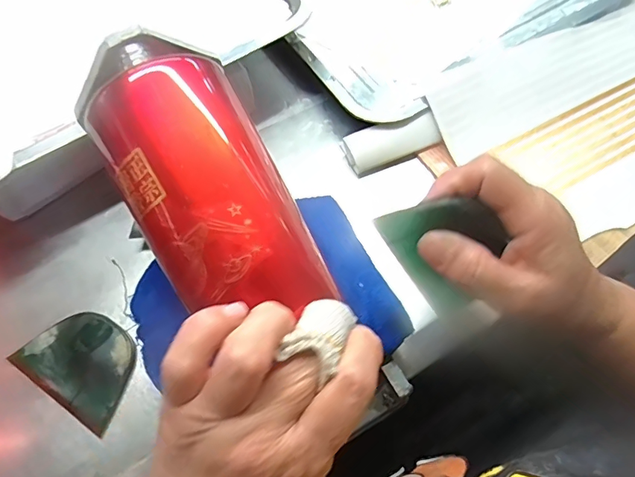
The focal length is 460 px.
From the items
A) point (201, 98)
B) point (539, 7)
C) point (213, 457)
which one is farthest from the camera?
point (539, 7)

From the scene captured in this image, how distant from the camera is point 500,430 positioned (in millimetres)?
308

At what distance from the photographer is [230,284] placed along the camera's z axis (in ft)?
0.751

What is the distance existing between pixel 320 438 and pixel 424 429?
20.9 centimetres

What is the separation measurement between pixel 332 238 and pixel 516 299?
0.409 feet

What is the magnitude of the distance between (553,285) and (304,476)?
0.143m

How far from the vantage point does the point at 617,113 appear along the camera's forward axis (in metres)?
0.391

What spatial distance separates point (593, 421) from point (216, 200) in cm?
22.1

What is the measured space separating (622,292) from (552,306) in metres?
0.064

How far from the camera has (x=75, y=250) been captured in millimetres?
364

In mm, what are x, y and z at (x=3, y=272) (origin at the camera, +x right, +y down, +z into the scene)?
(-275, 29, 423)

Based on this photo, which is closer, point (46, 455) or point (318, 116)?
point (46, 455)

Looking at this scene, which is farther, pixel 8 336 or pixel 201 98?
pixel 8 336

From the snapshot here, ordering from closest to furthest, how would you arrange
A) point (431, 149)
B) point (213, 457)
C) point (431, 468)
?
point (213, 457) → point (431, 468) → point (431, 149)

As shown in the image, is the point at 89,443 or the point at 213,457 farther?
the point at 89,443

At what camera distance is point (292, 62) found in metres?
0.433

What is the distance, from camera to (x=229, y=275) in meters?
0.228

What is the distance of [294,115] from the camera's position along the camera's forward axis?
16.23 inches

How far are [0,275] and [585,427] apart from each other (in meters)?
0.458

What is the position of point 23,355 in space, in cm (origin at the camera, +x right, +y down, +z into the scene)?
(-19.8, 7.9, 32.4)

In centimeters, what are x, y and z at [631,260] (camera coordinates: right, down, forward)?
(73.1, 5.1, 104.6)

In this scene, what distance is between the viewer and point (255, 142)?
272mm

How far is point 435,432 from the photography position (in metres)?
0.360
